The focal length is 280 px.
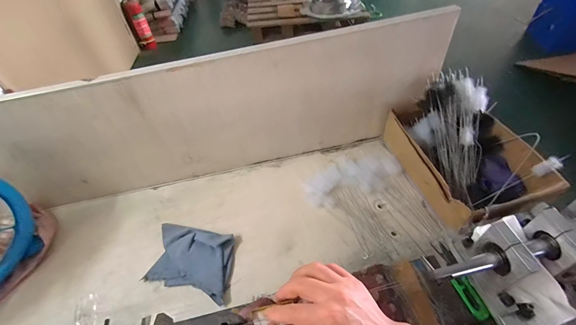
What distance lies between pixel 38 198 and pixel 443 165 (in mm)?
838

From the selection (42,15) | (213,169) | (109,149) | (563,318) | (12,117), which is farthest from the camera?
(42,15)

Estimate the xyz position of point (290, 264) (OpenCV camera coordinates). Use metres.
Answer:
(0.004, 0.185, 0.513)

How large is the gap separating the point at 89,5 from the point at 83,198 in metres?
2.087

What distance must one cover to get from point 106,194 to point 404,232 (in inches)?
25.37

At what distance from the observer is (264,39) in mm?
2594

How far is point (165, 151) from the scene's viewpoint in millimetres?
603

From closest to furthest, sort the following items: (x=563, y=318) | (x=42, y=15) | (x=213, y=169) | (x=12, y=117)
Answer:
(x=563, y=318), (x=12, y=117), (x=213, y=169), (x=42, y=15)

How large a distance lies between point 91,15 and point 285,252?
241.7cm

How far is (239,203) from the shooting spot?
1.977ft

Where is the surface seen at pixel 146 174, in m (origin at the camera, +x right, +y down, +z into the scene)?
(-0.318, 0.026, 0.633)

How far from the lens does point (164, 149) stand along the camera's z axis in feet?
1.962

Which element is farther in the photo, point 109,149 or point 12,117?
point 109,149

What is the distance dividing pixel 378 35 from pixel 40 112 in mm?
602

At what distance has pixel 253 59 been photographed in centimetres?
48.2

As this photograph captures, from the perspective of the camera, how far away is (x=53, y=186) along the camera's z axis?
598mm

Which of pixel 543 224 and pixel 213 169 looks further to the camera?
pixel 213 169

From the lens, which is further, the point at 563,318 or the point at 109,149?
the point at 109,149

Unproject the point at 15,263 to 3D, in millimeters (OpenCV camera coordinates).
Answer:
(-514, 190, 533)

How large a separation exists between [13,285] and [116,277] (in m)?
0.183

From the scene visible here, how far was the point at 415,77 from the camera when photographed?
59.4cm

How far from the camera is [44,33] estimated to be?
5.183 ft

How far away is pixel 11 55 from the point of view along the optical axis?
4.306ft
